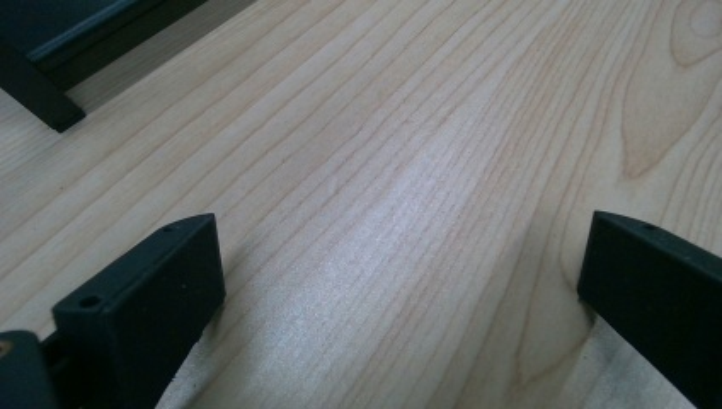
1. Please report the distance between the lens and the surface at (305, 253). Report lengths in millimeters. Leave out the unit.
98
2. Please report the distance between the lens and the surface at (564, 271). Report lengths in millimeters. Leave out the unit.
94
3. Please report the distance between the lens and the surface at (516, 283). Report lengths in millimeters. Leave out the unit.
93
4. Please report the distance between the lens and the surface at (423, 382). Report lengths in millimeters. Leave out the unit.
83
5. Please report the distance between the lens and the surface at (220, 345). Report lengths in millimeters. Leave out the unit.
88
6. Please report the distance between the lens and the surface at (338, 334). Report lengths in millimeters. Leave out the unit.
88
